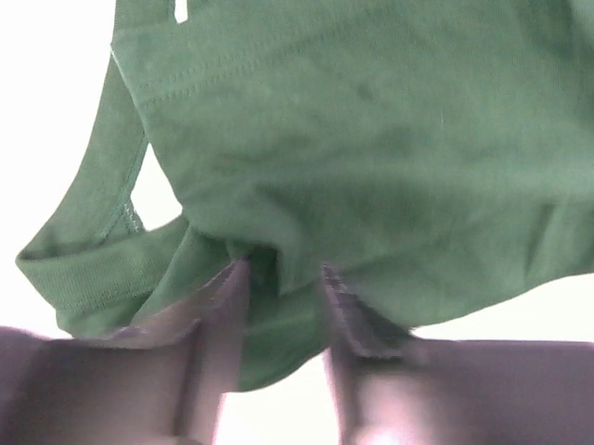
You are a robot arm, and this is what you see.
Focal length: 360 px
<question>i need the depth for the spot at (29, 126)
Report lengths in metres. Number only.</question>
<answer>0.142</answer>
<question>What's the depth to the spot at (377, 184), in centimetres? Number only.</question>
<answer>16.0</answer>
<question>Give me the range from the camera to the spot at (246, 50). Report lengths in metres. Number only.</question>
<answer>0.148</answer>
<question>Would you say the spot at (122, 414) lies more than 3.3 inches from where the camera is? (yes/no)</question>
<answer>no</answer>
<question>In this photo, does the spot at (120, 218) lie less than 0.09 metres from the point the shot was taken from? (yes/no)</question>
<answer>no</answer>
